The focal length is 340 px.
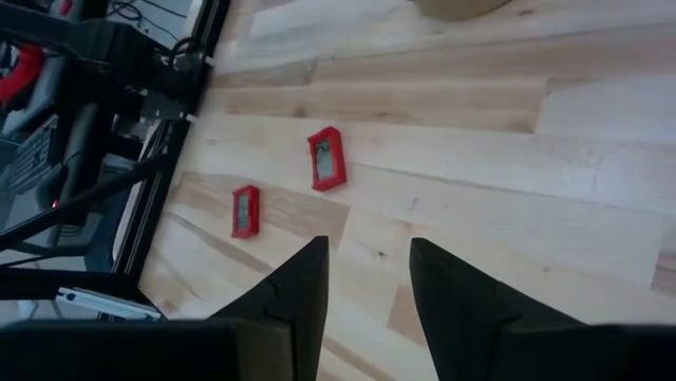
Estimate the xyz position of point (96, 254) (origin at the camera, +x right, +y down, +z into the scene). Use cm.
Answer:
(-116.7, 29.9, 163.7)

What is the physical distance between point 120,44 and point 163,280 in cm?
36.6

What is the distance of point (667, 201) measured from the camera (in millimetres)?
199

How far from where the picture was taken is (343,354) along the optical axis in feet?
1.014

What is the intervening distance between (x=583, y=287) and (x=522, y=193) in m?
0.072

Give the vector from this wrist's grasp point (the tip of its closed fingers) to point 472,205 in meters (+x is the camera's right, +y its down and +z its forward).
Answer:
(0.096, -0.008, 0.160)

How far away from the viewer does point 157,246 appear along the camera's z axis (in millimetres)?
586

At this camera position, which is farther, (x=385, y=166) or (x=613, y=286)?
(x=385, y=166)

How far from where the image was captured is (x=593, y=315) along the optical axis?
8.18 inches

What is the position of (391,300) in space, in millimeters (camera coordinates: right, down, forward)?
(46, 92, 293)

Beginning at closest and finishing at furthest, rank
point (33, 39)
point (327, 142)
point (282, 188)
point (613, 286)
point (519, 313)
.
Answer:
point (519, 313) → point (613, 286) → point (327, 142) → point (282, 188) → point (33, 39)

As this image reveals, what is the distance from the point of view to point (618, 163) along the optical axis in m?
0.218

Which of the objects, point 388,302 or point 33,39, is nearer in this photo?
point 388,302

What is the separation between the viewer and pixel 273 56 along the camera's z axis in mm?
499

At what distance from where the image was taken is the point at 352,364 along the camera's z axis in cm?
30.1

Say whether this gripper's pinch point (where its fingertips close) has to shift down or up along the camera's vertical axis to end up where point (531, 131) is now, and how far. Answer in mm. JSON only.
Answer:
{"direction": "up", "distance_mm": 64}

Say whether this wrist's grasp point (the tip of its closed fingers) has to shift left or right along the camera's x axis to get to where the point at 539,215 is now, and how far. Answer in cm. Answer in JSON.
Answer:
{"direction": "right", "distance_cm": 13.1}

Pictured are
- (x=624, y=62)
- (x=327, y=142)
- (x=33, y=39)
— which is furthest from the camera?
(x=33, y=39)

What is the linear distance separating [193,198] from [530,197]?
1.567ft

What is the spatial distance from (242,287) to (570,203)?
35.1cm

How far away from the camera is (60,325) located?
36 mm

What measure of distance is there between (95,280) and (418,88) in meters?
0.583

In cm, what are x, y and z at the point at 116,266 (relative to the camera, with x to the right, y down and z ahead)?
(-40.3, 13.4, 61.7)

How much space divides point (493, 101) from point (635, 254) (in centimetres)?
14.4

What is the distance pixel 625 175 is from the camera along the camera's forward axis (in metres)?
0.214

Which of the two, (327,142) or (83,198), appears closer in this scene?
(327,142)

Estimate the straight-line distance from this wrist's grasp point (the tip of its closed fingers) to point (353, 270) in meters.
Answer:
0.222
